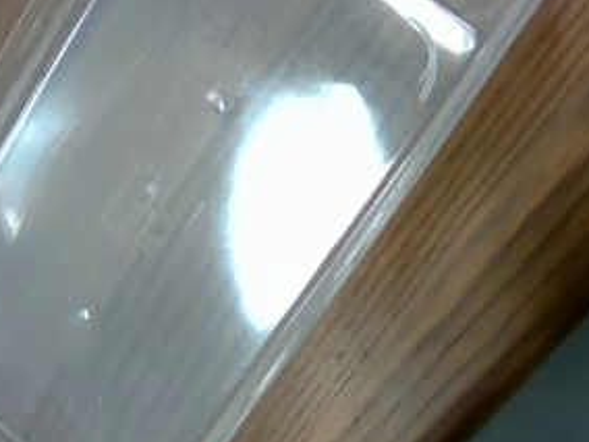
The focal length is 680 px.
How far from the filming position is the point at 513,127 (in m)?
0.284

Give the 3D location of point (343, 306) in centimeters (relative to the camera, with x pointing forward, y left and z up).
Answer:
(29.9, -2.1, -3.8)

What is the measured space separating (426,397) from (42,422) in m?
0.187

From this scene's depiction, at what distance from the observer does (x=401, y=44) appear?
0.288 m

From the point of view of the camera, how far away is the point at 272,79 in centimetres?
29.8

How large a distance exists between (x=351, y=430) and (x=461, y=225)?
0.339 ft

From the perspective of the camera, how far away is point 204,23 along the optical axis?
302 mm

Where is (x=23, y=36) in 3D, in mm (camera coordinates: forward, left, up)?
(319, 131, 89)

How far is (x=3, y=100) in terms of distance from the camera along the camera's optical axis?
1.058 feet

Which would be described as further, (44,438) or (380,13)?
(44,438)

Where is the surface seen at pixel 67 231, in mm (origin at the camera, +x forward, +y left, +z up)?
(318, 109, -5)

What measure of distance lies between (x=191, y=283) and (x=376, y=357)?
90 mm

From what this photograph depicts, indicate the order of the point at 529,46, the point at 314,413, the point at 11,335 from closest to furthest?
1. the point at 529,46
2. the point at 314,413
3. the point at 11,335

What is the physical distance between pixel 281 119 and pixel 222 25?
0.163ft

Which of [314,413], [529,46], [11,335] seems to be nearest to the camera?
[529,46]

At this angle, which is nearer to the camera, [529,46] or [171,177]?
[529,46]

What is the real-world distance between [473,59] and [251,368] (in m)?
0.165

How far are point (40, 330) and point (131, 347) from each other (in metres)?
0.049

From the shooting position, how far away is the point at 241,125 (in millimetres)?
301

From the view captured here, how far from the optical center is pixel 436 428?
0.296 meters

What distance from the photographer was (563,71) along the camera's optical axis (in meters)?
0.279

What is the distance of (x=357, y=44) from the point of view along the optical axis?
29.1cm
